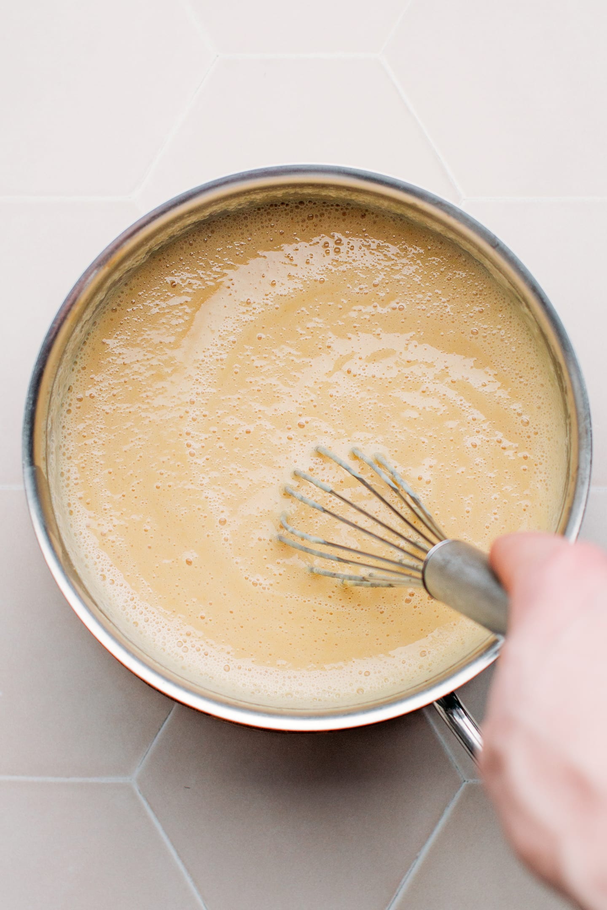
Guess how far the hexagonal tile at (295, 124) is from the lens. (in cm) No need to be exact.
The distance between the camera and the hexagonal tile at (295, 124) comes out to 39 centimeters.
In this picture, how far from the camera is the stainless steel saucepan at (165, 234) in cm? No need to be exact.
The stainless steel saucepan at (165, 234) sits 35 centimeters from the camera.
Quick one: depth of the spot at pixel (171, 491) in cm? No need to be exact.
The spot at pixel (171, 491) has a depth from the camera of 36 centimeters.
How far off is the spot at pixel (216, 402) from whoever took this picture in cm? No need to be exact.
Along the camera's viewing axis, the spot at pixel (216, 402) is 36 centimeters out.
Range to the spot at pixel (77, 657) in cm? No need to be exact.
The spot at pixel (77, 657) has a depth from the camera of 39 centimeters.
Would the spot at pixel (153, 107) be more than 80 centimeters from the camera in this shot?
no
